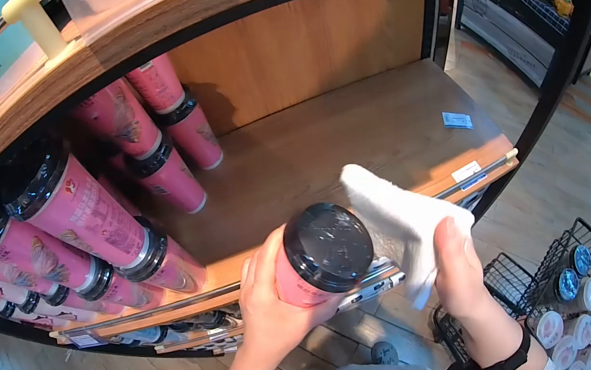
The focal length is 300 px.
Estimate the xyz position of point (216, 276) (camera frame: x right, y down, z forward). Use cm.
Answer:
(-13.2, 15.6, 47.5)

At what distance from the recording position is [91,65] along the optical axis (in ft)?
0.322

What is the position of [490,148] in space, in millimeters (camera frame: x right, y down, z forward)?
(403, -72, 507)

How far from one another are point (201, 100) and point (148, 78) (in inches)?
7.16

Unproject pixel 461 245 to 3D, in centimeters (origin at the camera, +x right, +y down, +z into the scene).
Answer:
(13.0, 4.7, 20.2)

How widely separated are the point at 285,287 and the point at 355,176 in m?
0.130

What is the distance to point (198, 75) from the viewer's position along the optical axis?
514 millimetres

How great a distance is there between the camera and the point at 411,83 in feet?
2.068

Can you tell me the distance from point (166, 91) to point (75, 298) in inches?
14.70

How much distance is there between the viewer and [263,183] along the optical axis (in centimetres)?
56.6

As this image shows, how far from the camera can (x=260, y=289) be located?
10.68 inches

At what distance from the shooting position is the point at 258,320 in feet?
0.880

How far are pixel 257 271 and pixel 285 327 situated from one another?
6.5cm

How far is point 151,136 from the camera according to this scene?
38.9 cm

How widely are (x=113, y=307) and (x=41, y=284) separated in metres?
0.195

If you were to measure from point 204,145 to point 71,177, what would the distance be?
36.3 cm

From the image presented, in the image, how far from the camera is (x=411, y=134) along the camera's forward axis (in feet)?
1.847

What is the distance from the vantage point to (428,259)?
22.1 centimetres
